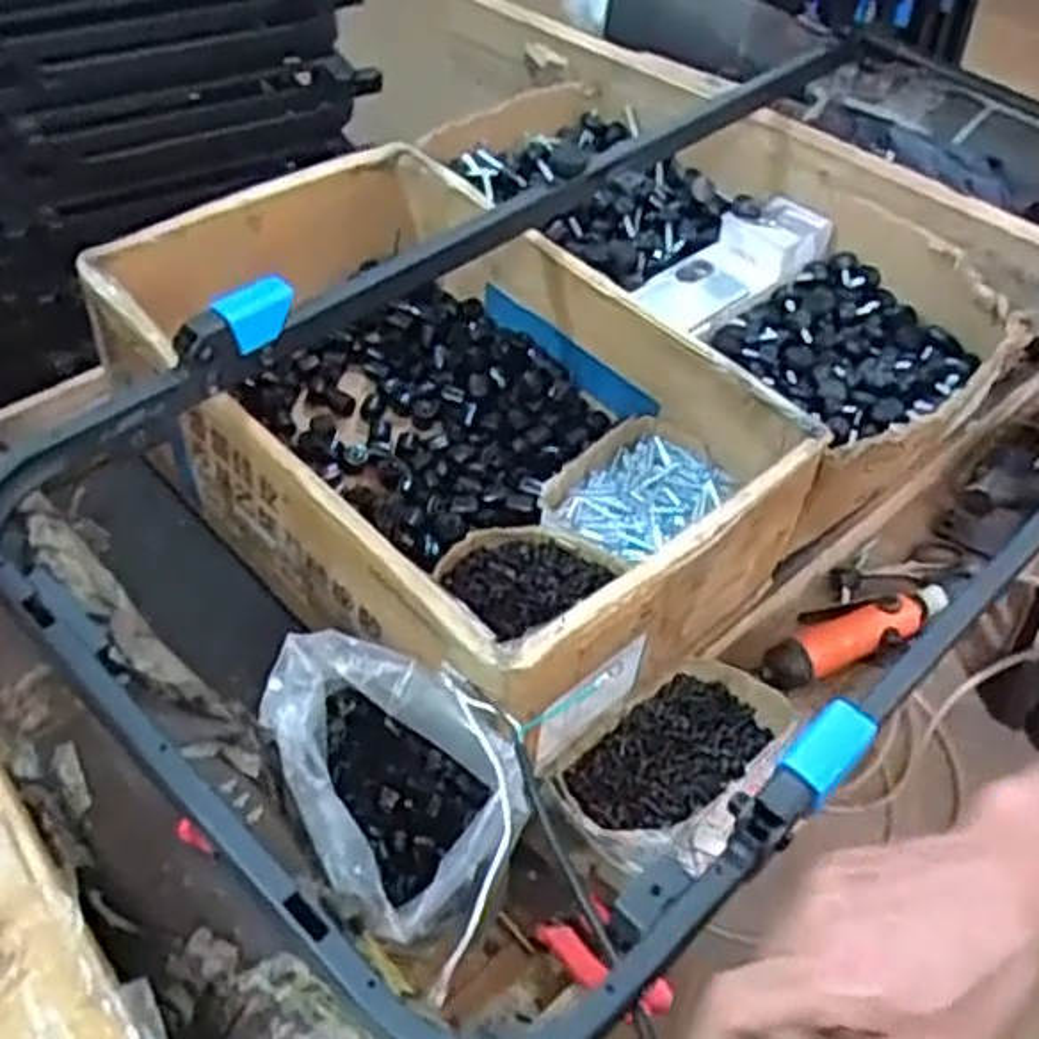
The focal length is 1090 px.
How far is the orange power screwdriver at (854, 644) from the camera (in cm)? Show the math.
Edge pixels: (760, 672), (948, 598)
Real span across the view ~ 17.3 cm
Span in the image = sqrt((948 - 760)**2 + (672 - 598)**2) = 202 px
Distance from the camera = focal length * real span / span in the image = 1090 * 17.3 / 202 = 93.4 cm
